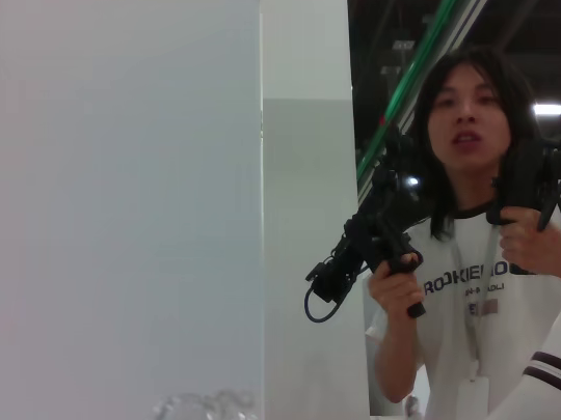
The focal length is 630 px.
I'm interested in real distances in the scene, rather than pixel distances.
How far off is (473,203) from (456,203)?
3.4 cm

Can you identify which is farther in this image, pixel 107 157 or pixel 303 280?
pixel 303 280

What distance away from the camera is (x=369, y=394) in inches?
70.48

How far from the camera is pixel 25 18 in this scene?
2.934ft

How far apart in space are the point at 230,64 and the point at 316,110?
1125 mm

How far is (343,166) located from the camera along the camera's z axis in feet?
6.38

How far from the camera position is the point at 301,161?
1.94 metres

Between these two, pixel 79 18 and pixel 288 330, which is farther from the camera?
pixel 288 330

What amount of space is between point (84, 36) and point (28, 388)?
0.47 meters

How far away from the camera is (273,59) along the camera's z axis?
2043 mm

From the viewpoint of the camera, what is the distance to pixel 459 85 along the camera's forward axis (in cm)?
103.8

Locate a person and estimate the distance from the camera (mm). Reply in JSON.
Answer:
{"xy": [468, 258], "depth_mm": 1030}

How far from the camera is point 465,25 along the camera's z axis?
128.73 inches

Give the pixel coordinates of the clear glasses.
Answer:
(205,418)

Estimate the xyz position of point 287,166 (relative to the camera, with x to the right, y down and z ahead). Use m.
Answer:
(0.021, -0.134, 1.935)

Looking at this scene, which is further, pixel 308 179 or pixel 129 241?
pixel 308 179

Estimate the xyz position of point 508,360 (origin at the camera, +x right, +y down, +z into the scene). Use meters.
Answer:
(0.337, 0.223, 0.946)

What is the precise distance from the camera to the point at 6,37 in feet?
2.90

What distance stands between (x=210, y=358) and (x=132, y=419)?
0.11 metres
